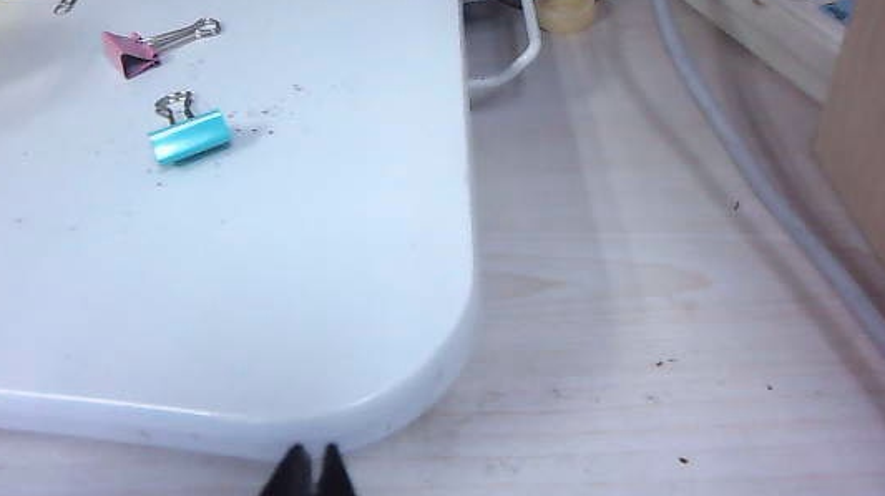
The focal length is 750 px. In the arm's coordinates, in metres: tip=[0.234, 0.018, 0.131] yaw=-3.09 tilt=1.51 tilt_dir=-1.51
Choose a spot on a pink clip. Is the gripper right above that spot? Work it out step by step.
Pink clip: at (132, 52)
Where the gripper would land: below the image
Offset right in the image: about -0.110 m
Offset up in the image: about 0.228 m
Image right, in the arm's axes = (cos(yaw), sin(yaw)) = (cos(-3.09), sin(-3.09)) = (-0.999, -0.052)
Image up, in the arm's axes = (-sin(yaw), cos(yaw)) = (0.052, -0.999)
Move = offset right * image right + offset up * image up = -0.110 * (-0.999, -0.052) + 0.228 * (0.052, -0.999) = (0.122, -0.222) m
Goal = tip + move = (0.234, 0.018) + (0.122, -0.222) = (0.356, -0.204) m
Distance to move = sqrt(0.122^2 + (-0.222)^2) = 0.253 m
Lined up (within 0.02 m)? 0.253 >= 0.02, so no
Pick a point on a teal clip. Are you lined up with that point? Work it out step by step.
Teal clip: at (188, 136)
Where the gripper would land: below the image
Offset right in the image: about -0.070 m
Offset up in the image: about 0.159 m
Image right, in the arm's axes = (cos(yaw), sin(yaw)) = (cos(-3.09), sin(-3.09)) = (-0.999, -0.052)
Image up, in the arm's axes = (-sin(yaw), cos(yaw)) = (0.052, -0.999)
Move = offset right * image right + offset up * image up = -0.070 * (-0.999, -0.052) + 0.159 * (0.052, -0.999) = (0.078, -0.155) m
Goal = tip + move = (0.234, 0.018) + (0.078, -0.155) = (0.312, -0.137) m
Distance to move = sqrt(0.078^2 + (-0.155)^2) = 0.174 m
Lined up (within 0.02 m)? 0.174 >= 0.02, so no
